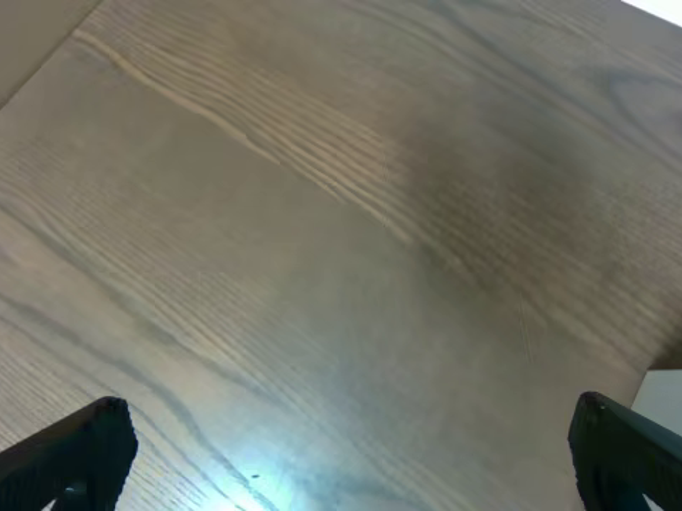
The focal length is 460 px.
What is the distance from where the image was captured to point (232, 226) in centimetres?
43.9

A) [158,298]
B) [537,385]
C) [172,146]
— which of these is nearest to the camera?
[537,385]

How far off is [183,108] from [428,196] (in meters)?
0.27

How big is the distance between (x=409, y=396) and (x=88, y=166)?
1.260 ft

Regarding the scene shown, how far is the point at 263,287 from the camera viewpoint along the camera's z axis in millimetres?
422

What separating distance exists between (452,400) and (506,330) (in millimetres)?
78

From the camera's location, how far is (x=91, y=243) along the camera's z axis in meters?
0.44

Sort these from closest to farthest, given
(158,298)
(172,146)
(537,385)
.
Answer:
(537,385) < (158,298) < (172,146)

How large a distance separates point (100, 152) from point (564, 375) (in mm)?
488

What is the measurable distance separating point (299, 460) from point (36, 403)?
0.24m

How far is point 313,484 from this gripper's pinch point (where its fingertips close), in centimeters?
32.3

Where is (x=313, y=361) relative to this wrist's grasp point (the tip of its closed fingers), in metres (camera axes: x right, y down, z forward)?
(-0.023, 0.059, 0.308)

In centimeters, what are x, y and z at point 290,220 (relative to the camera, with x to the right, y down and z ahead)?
(-4.8, -3.3, 43.7)

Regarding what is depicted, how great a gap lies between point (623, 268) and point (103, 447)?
442 millimetres

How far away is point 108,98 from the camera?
48.3cm

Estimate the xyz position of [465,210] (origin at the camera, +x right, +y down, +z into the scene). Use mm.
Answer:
(116, -42, 432)

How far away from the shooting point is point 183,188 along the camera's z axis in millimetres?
452

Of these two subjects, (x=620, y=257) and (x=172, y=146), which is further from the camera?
(x=172, y=146)

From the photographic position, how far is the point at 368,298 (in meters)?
0.41

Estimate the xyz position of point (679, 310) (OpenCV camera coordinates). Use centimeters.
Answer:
(29.6, 4.8, 40.0)

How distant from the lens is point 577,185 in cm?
43.3

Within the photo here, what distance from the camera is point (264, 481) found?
0.38 metres

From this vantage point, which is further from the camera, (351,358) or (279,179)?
(279,179)

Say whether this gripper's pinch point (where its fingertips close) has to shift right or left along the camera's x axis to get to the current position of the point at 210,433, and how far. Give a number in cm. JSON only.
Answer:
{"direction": "left", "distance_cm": 11.0}

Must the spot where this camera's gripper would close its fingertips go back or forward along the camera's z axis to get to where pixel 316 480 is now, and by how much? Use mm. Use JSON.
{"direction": "forward", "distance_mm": 283}

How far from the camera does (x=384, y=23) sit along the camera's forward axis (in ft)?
1.61
